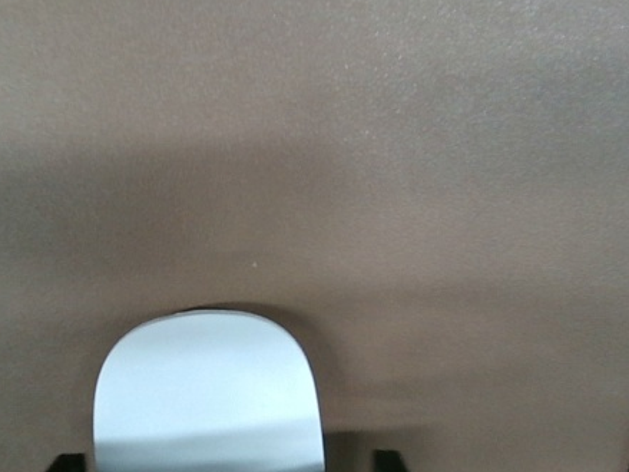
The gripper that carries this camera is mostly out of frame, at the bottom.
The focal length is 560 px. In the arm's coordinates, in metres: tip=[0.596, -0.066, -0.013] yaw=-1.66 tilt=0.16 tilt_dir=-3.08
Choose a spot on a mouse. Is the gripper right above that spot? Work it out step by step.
Mouse: at (208, 411)
Where the gripper would land: (231, 468)
Offset right in the picture ≈ -0.004 m
Offset up in the picture ≈ 0.028 m
Picture right, in the arm's axes = (cos(yaw), sin(yaw)) = (cos(-1.66), sin(-1.66)) = (-0.089, -0.996)
Picture up, in the arm's axes = (-sin(yaw), cos(yaw)) = (0.996, -0.089)
Move = offset right · picture right + offset up · picture up = -0.004 · (-0.089, -0.996) + 0.028 · (0.996, -0.089) = (0.028, 0.001) m
New position = tip + move = (0.596, -0.066) + (0.028, 0.001) = (0.624, -0.065) m
Distance to move = √(0.028² + 0.001²) = 0.028 m
Lined up (within 0.02 m)? 0.028 ≥ 0.02, so no
